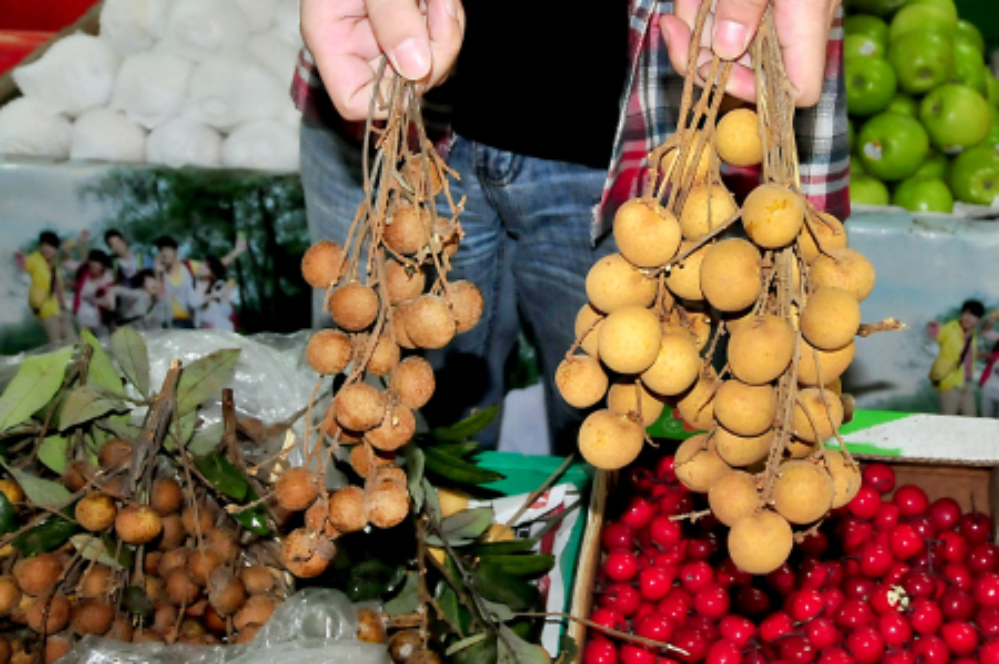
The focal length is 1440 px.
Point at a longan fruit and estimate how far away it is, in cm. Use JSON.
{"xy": [618, 285], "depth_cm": 54.6}
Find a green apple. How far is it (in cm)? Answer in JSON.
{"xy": [893, 145], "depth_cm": 110.1}
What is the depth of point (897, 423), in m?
0.87
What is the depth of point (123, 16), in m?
1.20
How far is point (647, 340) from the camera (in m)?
0.54
